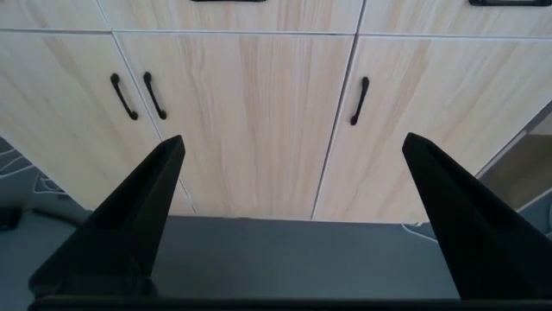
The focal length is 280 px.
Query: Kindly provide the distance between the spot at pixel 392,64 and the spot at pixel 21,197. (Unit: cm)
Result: Roughly 149.2 cm
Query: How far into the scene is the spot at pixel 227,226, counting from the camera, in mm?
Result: Roughly 1099 mm
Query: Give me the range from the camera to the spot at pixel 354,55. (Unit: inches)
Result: Roughly 20.6 in
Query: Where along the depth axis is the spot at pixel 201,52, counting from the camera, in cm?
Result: Roughly 50.6 cm
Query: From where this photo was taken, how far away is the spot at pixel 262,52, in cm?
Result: Roughly 51.0 cm
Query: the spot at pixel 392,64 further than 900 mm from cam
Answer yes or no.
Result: No
